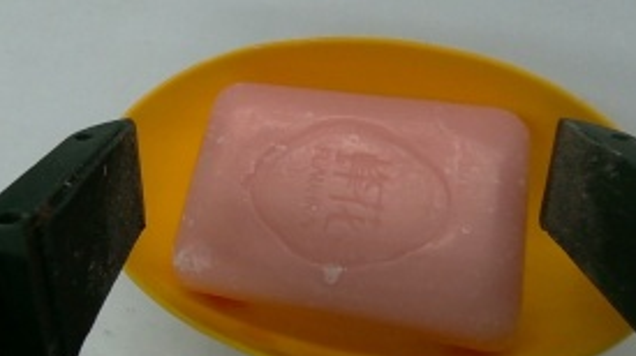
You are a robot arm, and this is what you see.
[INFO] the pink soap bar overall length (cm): 7.3
